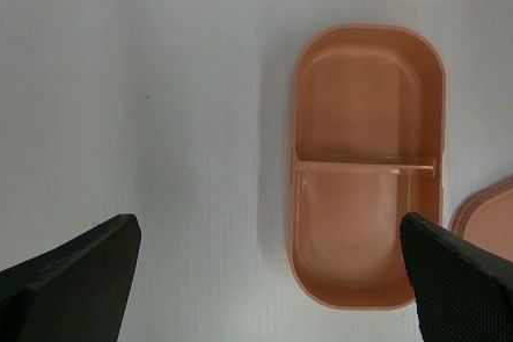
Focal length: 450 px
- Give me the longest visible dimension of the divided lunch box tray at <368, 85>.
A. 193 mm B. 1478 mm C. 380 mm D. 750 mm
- A
